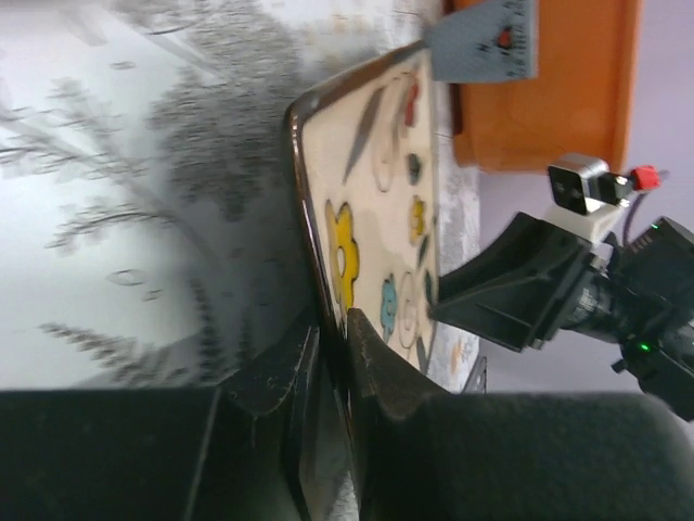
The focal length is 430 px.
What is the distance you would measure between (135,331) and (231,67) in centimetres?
9.7

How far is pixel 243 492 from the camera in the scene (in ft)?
0.157

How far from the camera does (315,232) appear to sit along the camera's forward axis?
117 millimetres

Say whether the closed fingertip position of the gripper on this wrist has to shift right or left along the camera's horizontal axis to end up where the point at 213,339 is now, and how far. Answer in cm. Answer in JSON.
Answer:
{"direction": "left", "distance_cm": 4.1}

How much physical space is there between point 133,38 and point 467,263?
0.306 meters

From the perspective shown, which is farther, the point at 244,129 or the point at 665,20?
the point at 665,20

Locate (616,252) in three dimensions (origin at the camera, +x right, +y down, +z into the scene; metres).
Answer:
(0.242, -0.011, 0.367)

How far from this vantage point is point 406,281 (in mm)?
237

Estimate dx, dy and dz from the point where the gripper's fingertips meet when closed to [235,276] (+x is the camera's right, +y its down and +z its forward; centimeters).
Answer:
(-3.6, -1.4, 0.5)

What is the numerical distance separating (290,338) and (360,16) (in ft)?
0.747

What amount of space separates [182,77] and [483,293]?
26.0 centimetres

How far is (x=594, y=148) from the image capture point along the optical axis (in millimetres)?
413

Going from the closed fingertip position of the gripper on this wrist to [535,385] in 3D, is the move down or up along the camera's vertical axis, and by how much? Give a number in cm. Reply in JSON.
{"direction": "down", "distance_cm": 20.0}

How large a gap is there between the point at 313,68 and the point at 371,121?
5.6 cm

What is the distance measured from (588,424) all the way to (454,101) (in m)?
0.497

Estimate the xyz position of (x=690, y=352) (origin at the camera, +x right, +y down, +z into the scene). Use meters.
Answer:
(0.292, 0.073, 0.349)

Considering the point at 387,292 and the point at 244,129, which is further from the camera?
the point at 387,292

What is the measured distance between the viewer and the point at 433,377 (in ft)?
1.406

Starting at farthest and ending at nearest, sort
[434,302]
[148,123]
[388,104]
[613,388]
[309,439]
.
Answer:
[613,388] > [434,302] > [388,104] > [148,123] > [309,439]

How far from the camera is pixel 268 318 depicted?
6.79 inches

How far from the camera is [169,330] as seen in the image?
0.415ft

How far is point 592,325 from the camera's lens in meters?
0.356

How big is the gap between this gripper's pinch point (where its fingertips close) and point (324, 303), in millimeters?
29

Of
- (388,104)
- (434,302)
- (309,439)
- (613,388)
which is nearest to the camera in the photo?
(309,439)

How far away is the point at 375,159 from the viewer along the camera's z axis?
7.06 inches

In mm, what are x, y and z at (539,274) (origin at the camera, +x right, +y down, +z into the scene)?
(151, 7, 317)

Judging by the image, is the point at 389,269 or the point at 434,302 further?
the point at 434,302
